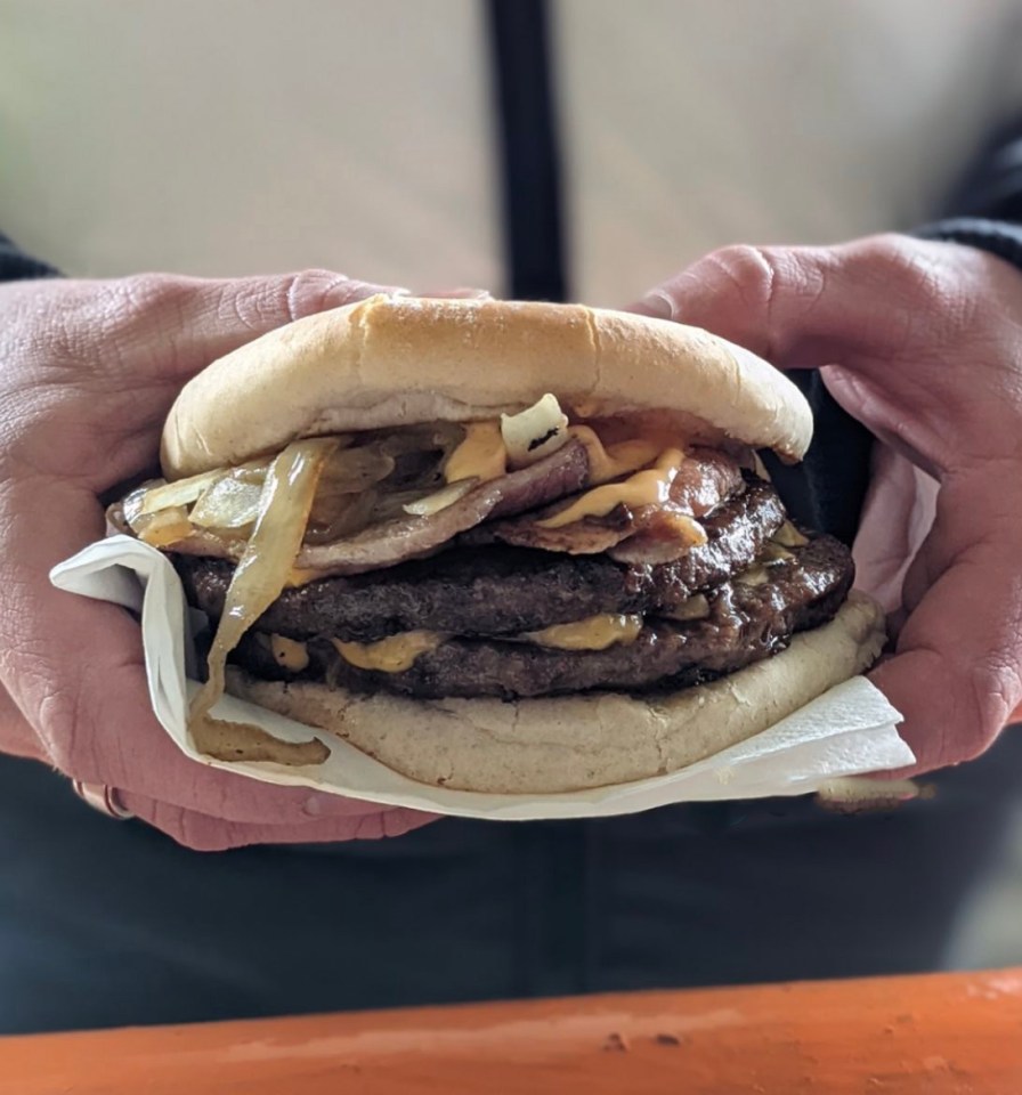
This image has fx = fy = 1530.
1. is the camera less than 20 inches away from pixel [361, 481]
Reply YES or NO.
YES.
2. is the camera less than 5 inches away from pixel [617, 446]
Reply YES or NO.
NO.
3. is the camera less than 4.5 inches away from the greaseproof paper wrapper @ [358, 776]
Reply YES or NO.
NO.
